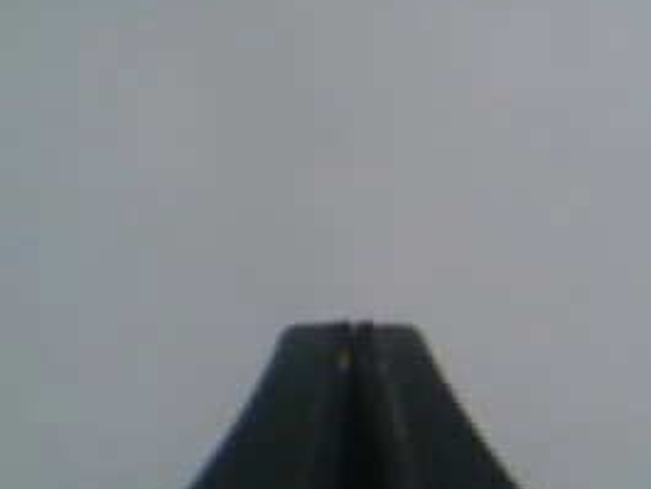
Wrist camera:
What is the Euclidean distance between the spot at pixel (x=197, y=278) and the spot at pixel (x=62, y=445)? Answer in cm. Number only. Answer: 12.7
what depth is the spot at pixel (x=612, y=33) at
Answer in cm. Number only. Answer: 69.6
How far back from the lens is the spot at pixel (x=413, y=264)? Answer in cm. Number only. Answer: 72.7
Find the distance between the spot at pixel (x=62, y=445) and the camera. Answer in cm. Number only. Answer: 73.8
need distance the spot at pixel (x=320, y=65) to the spot at pixel (x=155, y=237)
Answer in cm. Number only. Answer: 13.8
Is the spot at pixel (x=155, y=237) in excess of 30 centimeters from the lens? (Y/N) Answer: Y.
